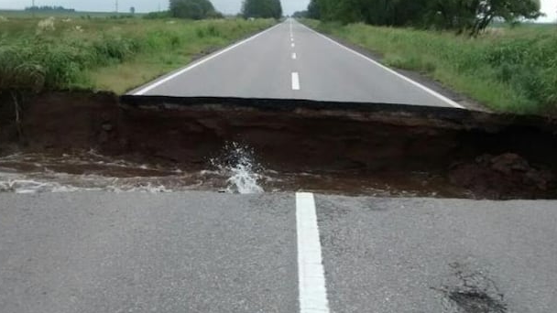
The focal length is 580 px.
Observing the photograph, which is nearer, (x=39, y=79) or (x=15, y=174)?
(x=15, y=174)

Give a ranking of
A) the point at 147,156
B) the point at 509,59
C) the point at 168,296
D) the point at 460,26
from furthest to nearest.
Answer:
the point at 460,26, the point at 509,59, the point at 147,156, the point at 168,296

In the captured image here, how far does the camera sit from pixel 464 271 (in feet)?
12.8

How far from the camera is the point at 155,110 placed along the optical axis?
9.14 meters

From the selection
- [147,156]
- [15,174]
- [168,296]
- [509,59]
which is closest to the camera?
[168,296]

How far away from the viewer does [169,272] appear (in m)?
3.81

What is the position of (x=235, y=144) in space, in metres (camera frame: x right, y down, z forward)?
(-0.65, -0.19, 8.79)

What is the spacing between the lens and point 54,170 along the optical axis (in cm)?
720

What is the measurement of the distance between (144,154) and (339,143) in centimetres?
294

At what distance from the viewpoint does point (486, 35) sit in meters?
20.0

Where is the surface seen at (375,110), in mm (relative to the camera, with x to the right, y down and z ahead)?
(1524, -729, 9031)

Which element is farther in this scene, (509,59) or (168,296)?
(509,59)

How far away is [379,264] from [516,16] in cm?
5335

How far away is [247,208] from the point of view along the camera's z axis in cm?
521

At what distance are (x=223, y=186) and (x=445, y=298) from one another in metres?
3.74

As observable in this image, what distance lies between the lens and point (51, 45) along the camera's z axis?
11.1 meters

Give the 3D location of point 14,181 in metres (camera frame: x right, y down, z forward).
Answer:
(-2.96, 0.28, 6.54)

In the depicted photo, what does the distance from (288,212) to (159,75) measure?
9140 millimetres

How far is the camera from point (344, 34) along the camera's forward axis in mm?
47629

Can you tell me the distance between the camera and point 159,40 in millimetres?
21742

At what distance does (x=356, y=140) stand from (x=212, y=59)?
1181 cm

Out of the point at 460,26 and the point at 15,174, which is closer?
the point at 15,174

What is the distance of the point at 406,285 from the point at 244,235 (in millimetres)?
1386
